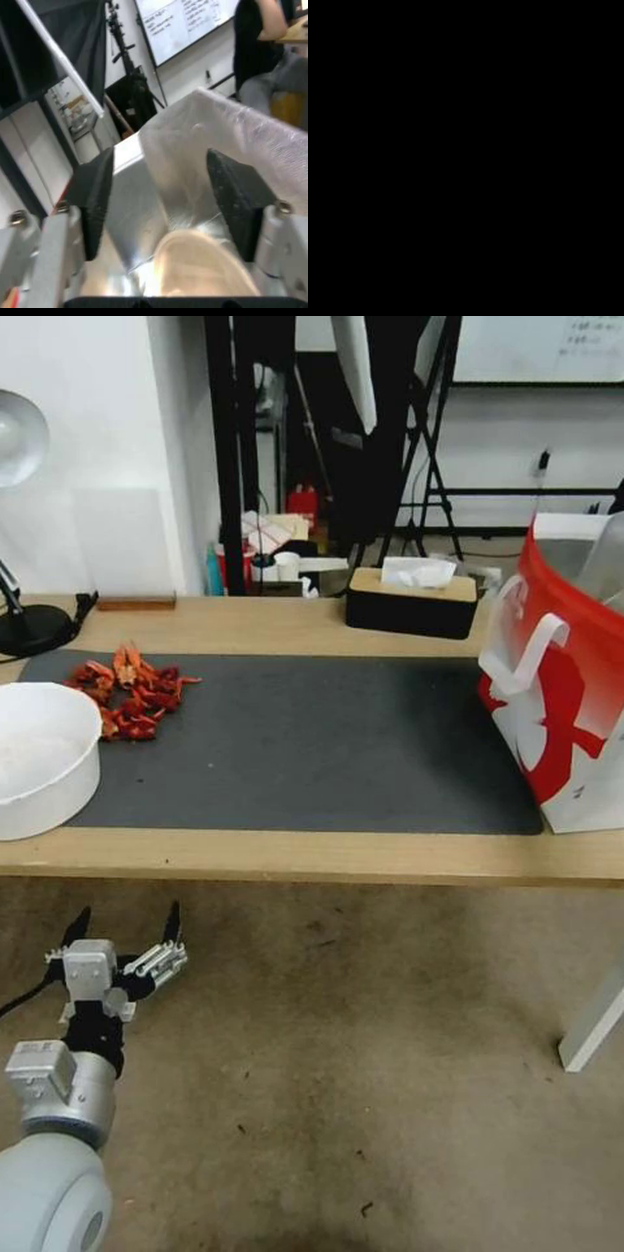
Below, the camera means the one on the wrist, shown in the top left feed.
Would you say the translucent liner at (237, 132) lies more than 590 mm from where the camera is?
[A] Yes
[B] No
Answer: B
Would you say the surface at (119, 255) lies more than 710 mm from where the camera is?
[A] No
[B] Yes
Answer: A
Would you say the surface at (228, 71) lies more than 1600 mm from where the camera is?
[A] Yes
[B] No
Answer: A
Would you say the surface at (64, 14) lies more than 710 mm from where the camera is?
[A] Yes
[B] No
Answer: A
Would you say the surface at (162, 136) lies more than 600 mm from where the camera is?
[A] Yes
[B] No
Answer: B
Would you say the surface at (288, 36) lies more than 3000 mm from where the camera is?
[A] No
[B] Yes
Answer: A
